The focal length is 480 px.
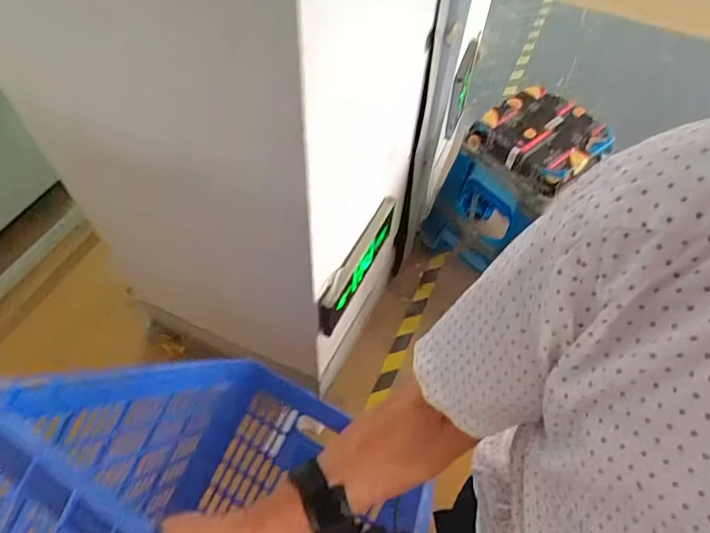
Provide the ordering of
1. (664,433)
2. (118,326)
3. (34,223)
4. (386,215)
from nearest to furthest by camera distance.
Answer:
(664,433)
(386,215)
(118,326)
(34,223)

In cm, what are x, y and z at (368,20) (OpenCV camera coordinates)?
(2.4, -43.5, 83.9)

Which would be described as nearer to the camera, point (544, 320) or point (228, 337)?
point (544, 320)

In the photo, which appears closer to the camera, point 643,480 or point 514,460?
point 643,480

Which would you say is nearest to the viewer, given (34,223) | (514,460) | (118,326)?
(514,460)

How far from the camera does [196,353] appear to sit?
1.652m

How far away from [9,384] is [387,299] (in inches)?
53.87

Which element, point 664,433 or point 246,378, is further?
point 246,378

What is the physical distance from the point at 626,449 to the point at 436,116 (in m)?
1.485

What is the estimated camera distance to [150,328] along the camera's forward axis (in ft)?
5.174

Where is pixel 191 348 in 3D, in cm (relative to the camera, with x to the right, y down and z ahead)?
(-55.9, 28.1, 162.4)

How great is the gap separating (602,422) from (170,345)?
5.138 feet

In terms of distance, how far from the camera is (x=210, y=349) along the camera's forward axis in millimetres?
1618

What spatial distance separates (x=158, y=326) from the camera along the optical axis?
155.4cm

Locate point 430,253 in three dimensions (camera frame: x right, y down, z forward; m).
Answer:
(0.283, -0.048, 1.774)

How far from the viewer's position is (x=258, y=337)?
134.4cm

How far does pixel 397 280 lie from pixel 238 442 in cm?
91.2

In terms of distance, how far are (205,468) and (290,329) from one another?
1.343 ft

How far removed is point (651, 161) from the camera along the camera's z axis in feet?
0.736

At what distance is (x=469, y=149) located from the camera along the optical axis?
4.531 feet

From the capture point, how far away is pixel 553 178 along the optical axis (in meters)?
1.216

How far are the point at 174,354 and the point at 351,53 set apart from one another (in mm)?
1151

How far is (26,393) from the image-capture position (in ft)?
1.624
